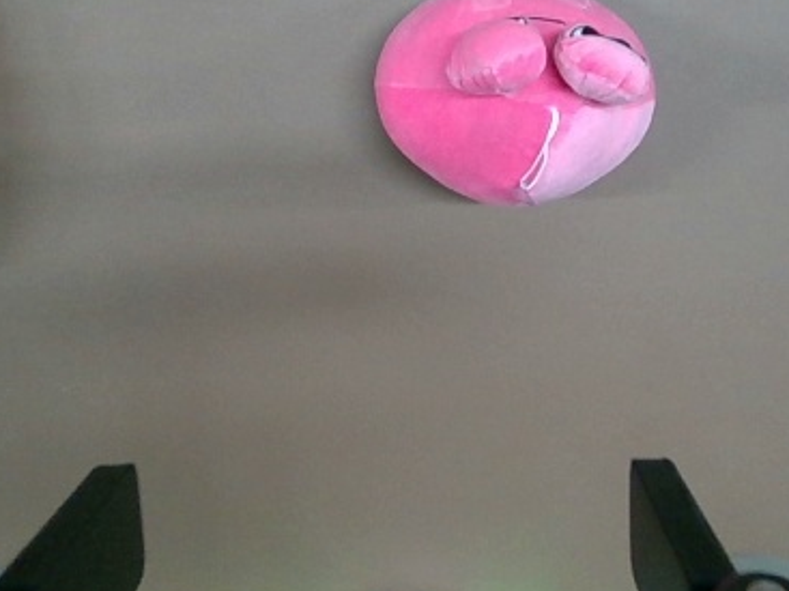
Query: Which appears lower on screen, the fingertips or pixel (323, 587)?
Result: Pixel (323, 587).
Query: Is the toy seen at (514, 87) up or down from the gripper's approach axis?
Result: Up.
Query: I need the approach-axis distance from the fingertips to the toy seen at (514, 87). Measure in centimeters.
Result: About 30.6cm.
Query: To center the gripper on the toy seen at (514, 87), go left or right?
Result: Right.
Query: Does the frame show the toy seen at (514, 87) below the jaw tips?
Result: No.
